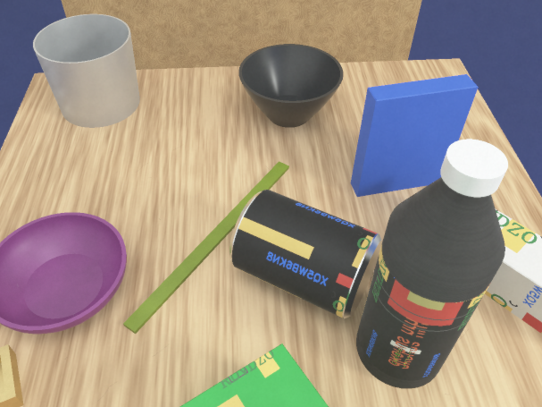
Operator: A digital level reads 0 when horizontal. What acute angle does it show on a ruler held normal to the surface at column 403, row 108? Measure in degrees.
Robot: 0°.
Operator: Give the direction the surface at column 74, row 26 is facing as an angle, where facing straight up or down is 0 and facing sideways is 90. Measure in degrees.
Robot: 87°.
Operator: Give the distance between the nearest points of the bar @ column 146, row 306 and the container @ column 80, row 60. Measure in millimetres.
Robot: 196mm.
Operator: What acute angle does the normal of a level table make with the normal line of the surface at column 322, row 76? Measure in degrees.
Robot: 62°.
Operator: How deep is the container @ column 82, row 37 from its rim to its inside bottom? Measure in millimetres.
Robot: 88mm.
